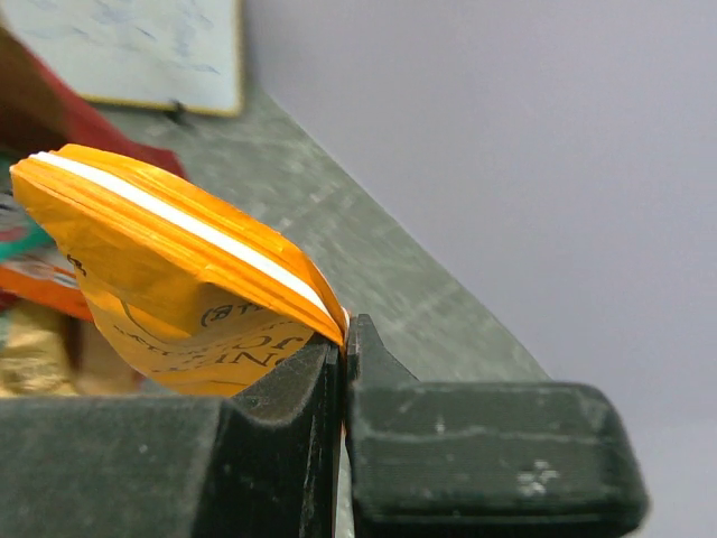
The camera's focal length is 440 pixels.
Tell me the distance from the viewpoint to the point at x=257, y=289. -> 0.117 meters
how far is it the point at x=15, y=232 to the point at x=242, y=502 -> 0.449 meters
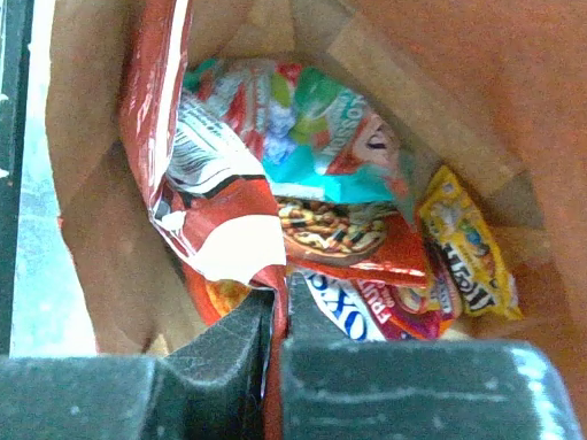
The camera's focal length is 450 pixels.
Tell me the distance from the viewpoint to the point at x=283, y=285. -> 0.122 meters
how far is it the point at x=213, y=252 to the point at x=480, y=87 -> 0.228 meters
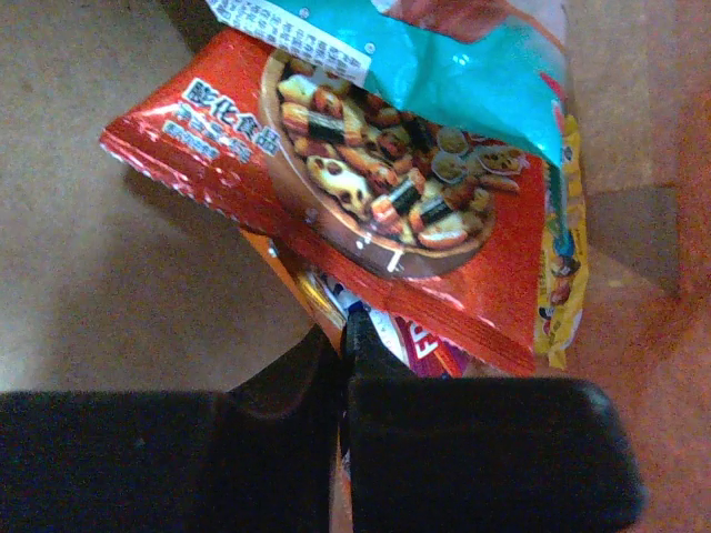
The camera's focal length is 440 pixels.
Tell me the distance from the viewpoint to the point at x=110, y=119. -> 0.126 meters
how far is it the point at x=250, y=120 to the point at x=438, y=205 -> 0.055 meters
